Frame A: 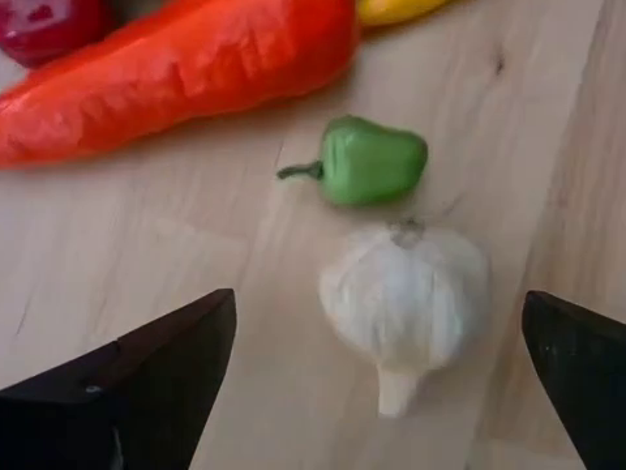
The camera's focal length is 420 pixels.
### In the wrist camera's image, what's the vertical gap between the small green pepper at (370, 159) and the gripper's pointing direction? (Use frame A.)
0.035 m up

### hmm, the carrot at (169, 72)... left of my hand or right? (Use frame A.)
left

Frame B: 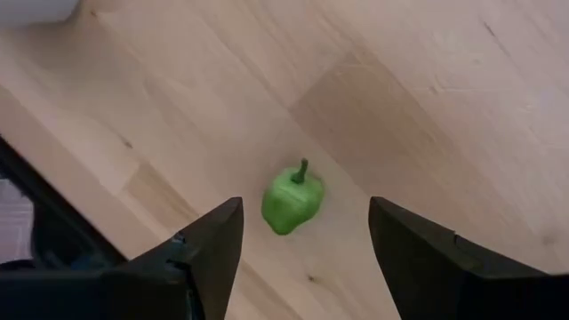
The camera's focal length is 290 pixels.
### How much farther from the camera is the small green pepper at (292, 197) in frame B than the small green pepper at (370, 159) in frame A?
0.022 m

